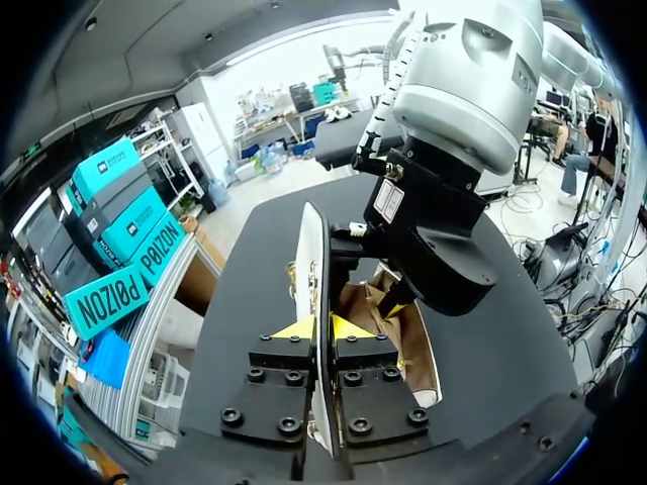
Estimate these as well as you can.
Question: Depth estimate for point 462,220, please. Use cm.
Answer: ~12.5cm

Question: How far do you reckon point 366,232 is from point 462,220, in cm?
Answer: ~7.3cm

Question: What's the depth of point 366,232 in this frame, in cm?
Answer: ~16.0cm

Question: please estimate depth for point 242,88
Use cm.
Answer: ~397.8cm

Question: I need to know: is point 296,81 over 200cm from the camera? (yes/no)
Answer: yes

